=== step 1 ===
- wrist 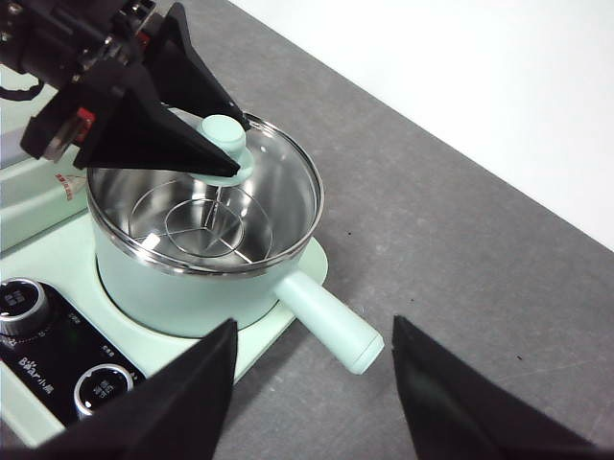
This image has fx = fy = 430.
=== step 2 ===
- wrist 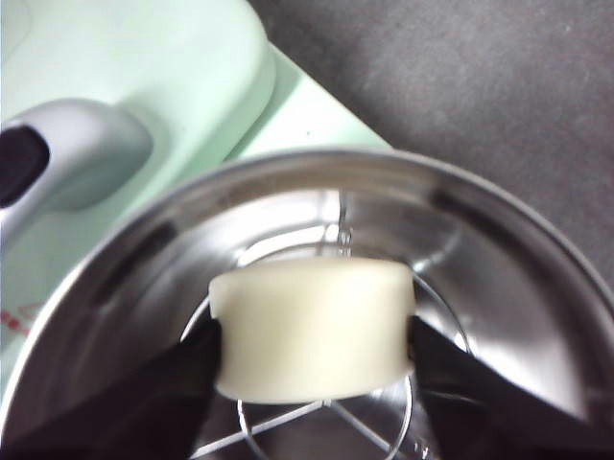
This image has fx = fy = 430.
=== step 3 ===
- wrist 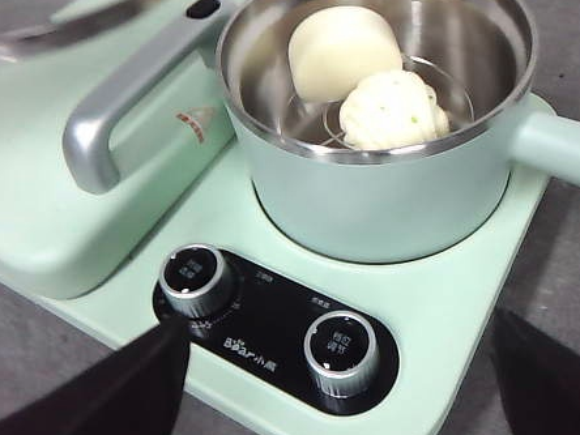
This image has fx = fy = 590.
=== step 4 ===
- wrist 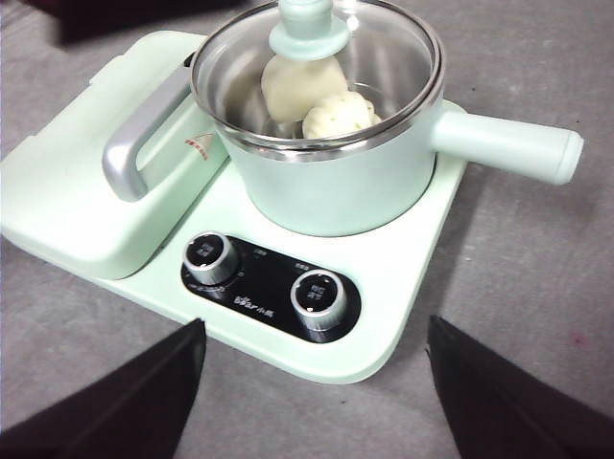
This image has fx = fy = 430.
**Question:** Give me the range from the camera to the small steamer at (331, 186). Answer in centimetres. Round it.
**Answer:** Roughly 27 centimetres from the viewpoint.

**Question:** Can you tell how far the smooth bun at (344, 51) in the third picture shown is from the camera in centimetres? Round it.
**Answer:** 31 centimetres, roughly.

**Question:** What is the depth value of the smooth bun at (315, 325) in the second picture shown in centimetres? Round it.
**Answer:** The camera is 10 centimetres from the smooth bun at (315, 325) in the second picture shown.

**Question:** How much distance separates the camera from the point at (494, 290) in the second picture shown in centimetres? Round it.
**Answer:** It's about 12 centimetres away.

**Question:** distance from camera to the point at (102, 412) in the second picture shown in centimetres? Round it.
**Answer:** Looks like 8 centimetres.

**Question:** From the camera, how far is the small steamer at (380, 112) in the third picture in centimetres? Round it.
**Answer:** 29 centimetres or so.

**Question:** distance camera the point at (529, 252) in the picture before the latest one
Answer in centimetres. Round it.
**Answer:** 36 centimetres from the camera.

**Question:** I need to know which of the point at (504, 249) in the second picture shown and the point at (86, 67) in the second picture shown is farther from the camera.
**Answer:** The more distant is the point at (86, 67) in the second picture shown.

